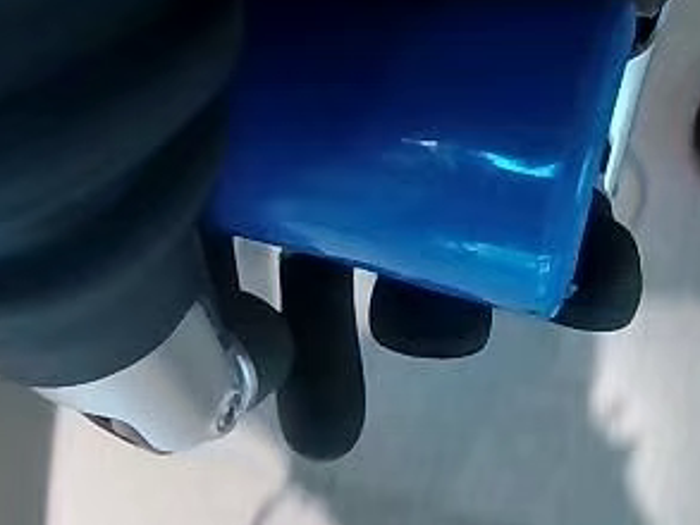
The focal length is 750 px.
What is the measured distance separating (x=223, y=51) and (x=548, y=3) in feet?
0.142

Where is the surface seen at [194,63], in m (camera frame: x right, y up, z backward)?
(-0.012, 0.016, -0.063)

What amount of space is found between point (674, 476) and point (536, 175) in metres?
0.350

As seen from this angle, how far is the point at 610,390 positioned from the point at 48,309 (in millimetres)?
363

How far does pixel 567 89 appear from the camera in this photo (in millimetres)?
88

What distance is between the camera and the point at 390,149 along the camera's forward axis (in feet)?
0.302

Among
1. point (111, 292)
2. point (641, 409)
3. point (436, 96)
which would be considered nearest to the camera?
point (111, 292)

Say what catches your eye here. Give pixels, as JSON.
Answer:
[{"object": "blue handle grip", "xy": [419, 122]}]

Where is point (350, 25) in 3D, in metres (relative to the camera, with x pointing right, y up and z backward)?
(0.000, 0.028, -0.097)

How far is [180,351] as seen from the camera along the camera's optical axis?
0.092 meters

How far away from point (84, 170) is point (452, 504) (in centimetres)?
37.2

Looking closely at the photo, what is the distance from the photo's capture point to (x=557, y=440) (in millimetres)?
388

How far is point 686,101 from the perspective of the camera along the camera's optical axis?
386mm

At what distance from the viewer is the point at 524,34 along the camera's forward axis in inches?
3.57

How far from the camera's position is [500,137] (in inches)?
3.47

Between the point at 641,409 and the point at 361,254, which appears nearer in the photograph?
the point at 361,254

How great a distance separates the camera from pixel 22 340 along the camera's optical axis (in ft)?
0.232
